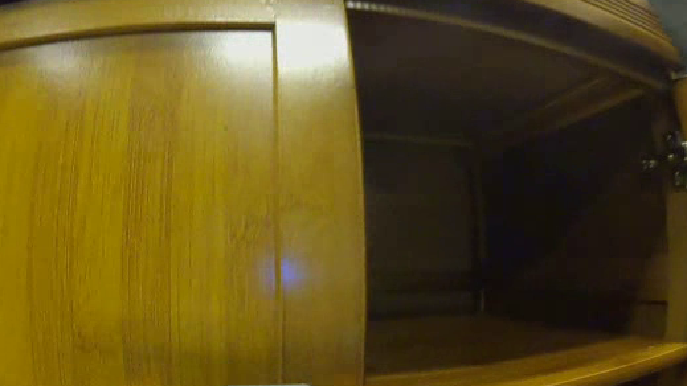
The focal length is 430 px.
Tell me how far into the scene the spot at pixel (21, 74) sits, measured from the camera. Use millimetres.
140 mm
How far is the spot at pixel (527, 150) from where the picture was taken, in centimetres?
46.3 cm
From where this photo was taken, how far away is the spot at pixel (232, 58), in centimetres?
16.6 cm
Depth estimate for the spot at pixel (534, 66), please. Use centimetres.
26.4 cm
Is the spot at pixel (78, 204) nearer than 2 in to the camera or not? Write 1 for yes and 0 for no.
0
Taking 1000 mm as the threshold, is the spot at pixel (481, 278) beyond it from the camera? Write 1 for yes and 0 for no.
0
